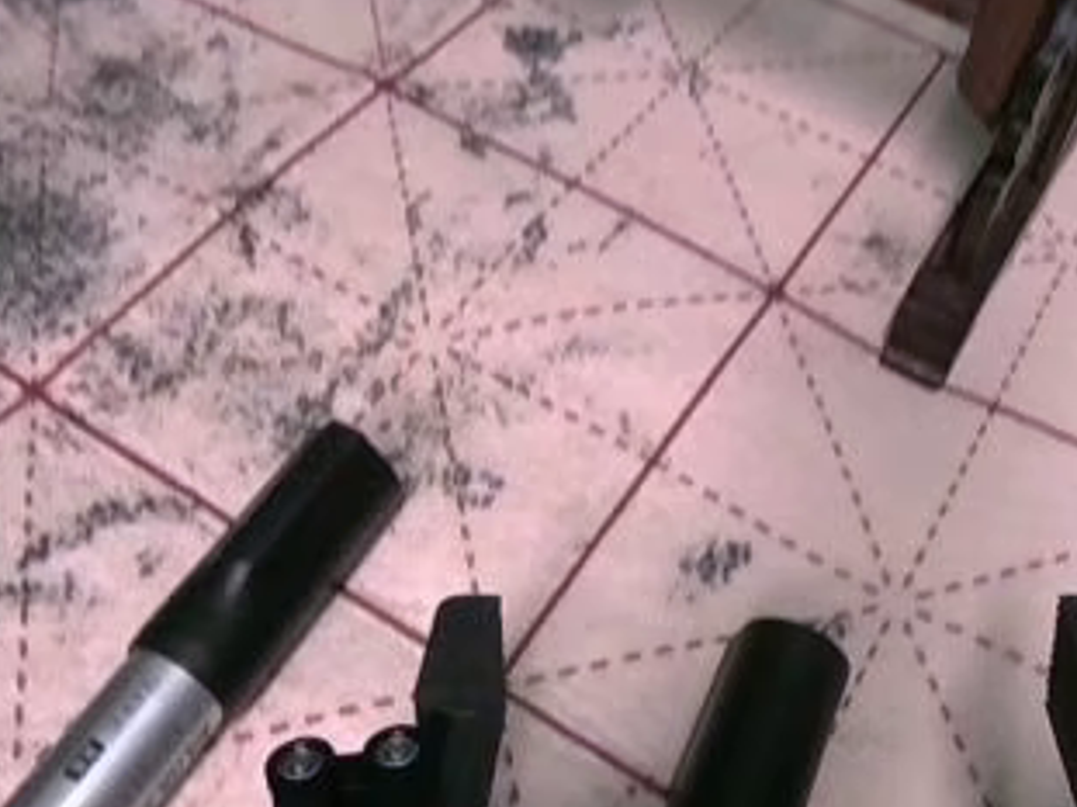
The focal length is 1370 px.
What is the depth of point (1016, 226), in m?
0.27
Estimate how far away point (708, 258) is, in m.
0.28
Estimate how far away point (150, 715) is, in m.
0.19
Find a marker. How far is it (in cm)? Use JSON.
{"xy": [219, 639], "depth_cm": 19.9}
